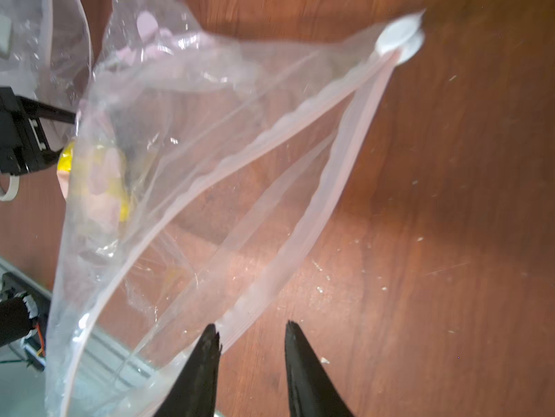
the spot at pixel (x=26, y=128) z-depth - 19.6 cm
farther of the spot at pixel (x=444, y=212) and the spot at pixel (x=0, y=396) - the spot at pixel (x=0, y=396)
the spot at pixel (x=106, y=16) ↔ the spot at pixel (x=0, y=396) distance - 68.7 cm
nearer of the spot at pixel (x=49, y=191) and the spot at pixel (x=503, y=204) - the spot at pixel (x=503, y=204)
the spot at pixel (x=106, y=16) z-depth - 23.8 cm
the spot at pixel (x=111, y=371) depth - 29.5 cm
